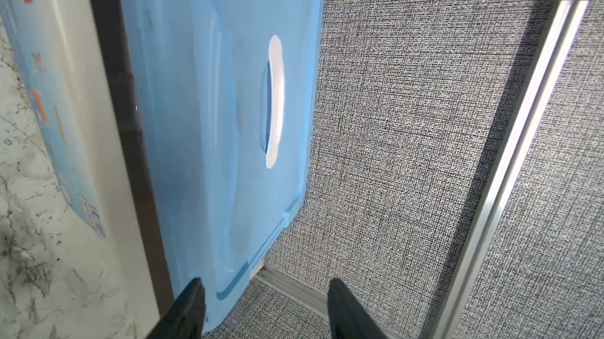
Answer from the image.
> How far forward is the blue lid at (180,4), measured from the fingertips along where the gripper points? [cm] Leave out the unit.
6.1
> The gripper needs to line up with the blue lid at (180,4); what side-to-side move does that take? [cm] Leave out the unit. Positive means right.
-3.7
